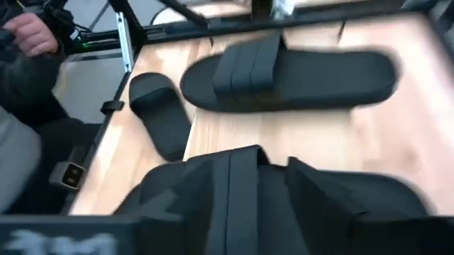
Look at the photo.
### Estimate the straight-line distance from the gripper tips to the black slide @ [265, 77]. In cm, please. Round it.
My estimate: 17 centimeters.

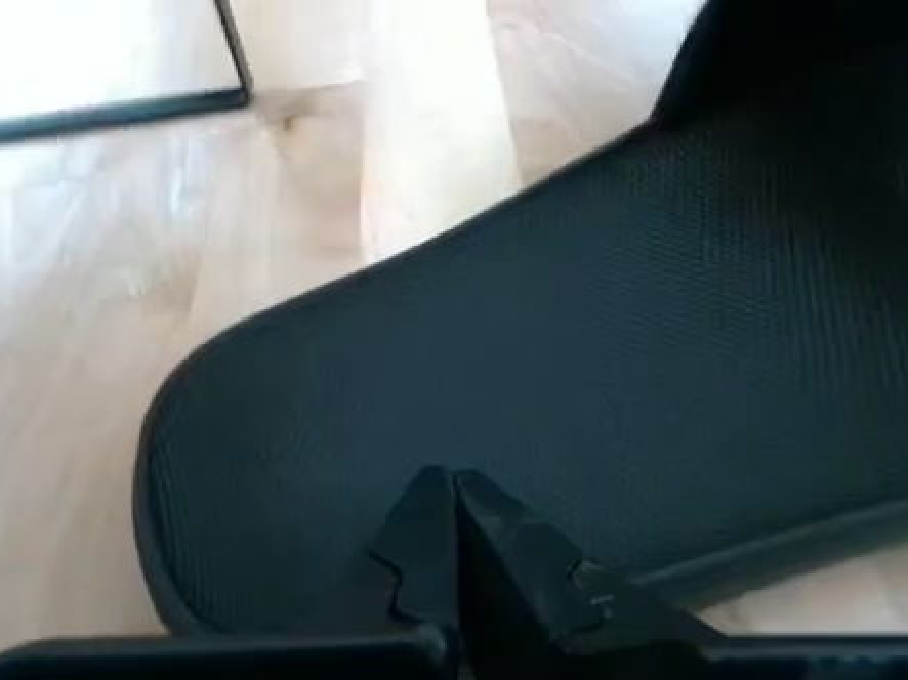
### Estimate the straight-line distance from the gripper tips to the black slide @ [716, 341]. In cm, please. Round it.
My estimate: 6 centimeters.

